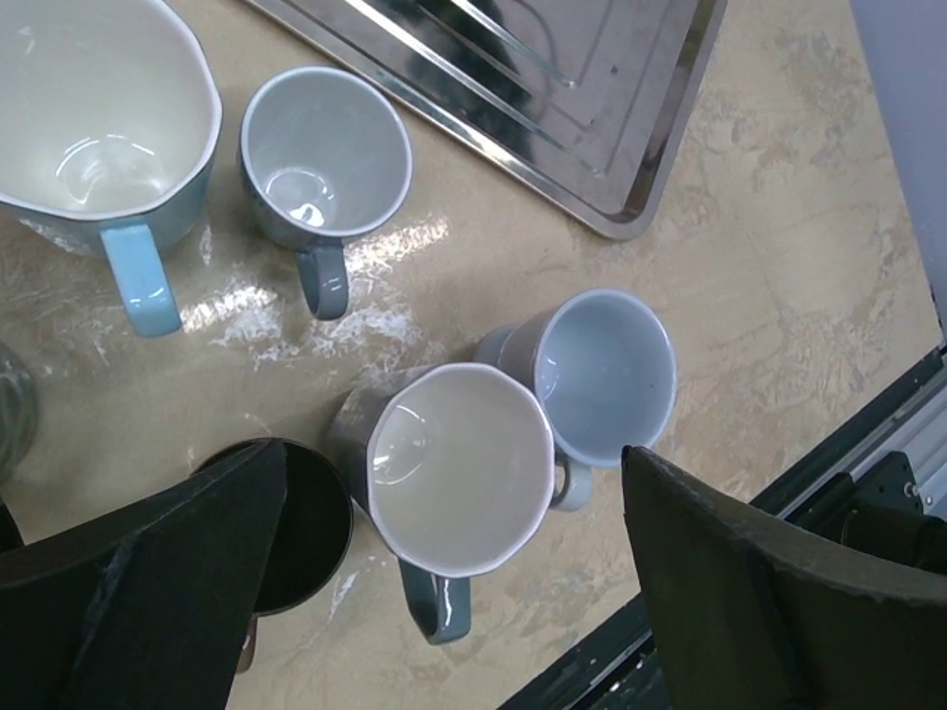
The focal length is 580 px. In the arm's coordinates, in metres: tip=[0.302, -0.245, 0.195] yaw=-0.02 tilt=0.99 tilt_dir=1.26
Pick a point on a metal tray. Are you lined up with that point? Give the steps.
Metal tray: at (570, 92)
Spot straight below the gripper: (374, 438)
Gap right in the picture ≈ 0.154 m
Gap up in the picture ≈ 0.225 m
Picture right, in the arm's axes = (cos(yaw), sin(yaw)) = (cos(-0.02), sin(-0.02)) = (1.000, -0.020)
Picture up, in the arm's axes = (-sin(yaw), cos(yaw)) = (0.020, 1.000)
Move = gap right × picture right + gap up × picture up = 0.154 × (1.000, -0.020) + 0.225 × (0.020, 1.000) = (0.159, 0.222) m
New position = tip + move = (0.302, -0.245) + (0.159, 0.222) = (0.461, -0.023) m
Length of the move = √(0.159² + 0.222²) = 0.273 m
Lined up (within 0.02 m)? 0.273 ≥ 0.02, so no
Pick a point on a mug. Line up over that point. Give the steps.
Mug: at (323, 156)
Spot straight below the gripper: (374, 438)
Gap right in the picture ≈ -0.012 m
Gap up in the picture ≈ 0.138 m
Picture right, in the arm's axes = (cos(yaw), sin(yaw)) = (cos(-0.02), sin(-0.02)) = (1.000, -0.020)
Picture up, in the arm's axes = (-sin(yaw), cos(yaw)) = (0.020, 1.000)
Move = gap right × picture right + gap up × picture up = -0.012 × (1.000, -0.020) + 0.138 × (0.020, 1.000) = (-0.009, 0.138) m
New position = tip + move = (0.302, -0.245) + (-0.009, 0.138) = (0.293, -0.107) m
Length of the move = √((-0.009)² + 0.138²) = 0.138 m
Already lined up (within 0.02 m)? 0.138 ≥ 0.02, so no
